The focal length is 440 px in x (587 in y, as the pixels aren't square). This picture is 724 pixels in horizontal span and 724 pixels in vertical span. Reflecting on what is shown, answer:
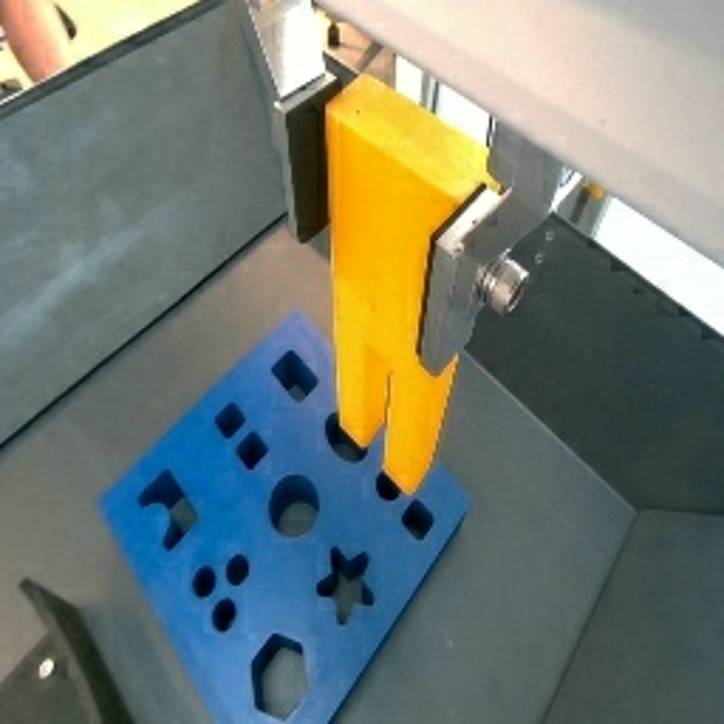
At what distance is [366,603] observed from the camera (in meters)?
0.370

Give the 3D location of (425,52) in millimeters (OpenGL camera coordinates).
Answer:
(13, 43, -81)

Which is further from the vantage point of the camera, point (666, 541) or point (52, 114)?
point (52, 114)

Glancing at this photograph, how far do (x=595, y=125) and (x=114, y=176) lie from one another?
538mm

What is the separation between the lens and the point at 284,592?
0.344 metres

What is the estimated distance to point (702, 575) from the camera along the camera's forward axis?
1.149ft

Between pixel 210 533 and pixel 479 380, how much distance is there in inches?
11.81

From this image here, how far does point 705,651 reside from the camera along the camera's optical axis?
0.316m

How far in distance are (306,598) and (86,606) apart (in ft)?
0.668

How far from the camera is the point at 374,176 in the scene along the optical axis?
0.431 feet

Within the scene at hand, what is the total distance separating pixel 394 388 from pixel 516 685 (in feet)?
0.931

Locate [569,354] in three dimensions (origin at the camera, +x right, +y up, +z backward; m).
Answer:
(0.205, 0.005, -0.417)

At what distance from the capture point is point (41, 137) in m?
0.458

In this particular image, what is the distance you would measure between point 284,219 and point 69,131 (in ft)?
0.815

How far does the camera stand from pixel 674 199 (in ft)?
0.206

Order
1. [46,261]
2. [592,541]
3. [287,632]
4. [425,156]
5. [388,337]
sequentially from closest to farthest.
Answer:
[425,156] < [388,337] < [287,632] < [592,541] < [46,261]

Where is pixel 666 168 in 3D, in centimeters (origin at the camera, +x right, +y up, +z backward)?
(4.4, 2.1, -6.2)

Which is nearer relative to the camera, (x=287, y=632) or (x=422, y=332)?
(x=422, y=332)

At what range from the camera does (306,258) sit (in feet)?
1.839

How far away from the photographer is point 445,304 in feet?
0.386

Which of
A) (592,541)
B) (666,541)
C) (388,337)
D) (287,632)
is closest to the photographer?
(388,337)

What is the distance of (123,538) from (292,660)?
0.521ft
